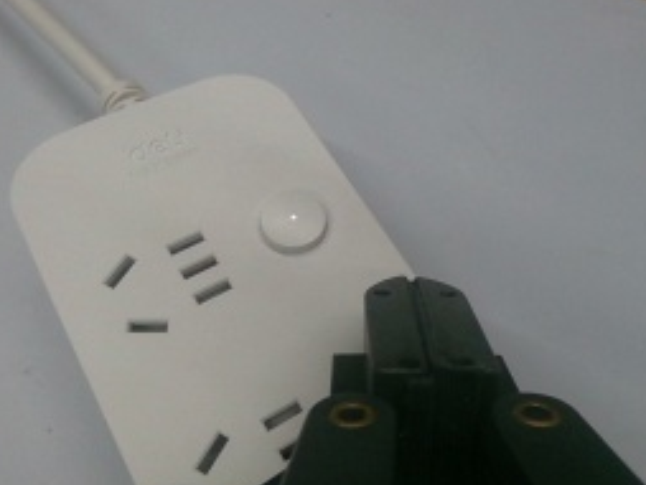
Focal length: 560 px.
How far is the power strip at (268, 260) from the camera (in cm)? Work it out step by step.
Real size: about 6.7 cm
Endpoints: (77, 349), (373, 213)
Size in the image = sqrt((373 - 77)^2 + (349 - 213)^2) = 326 px
Distance = focal length * real size / size in the image = 560 * 6.7 / 326 = 11.5 cm
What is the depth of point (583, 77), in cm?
19.0
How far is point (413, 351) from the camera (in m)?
0.079
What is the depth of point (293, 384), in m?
0.107
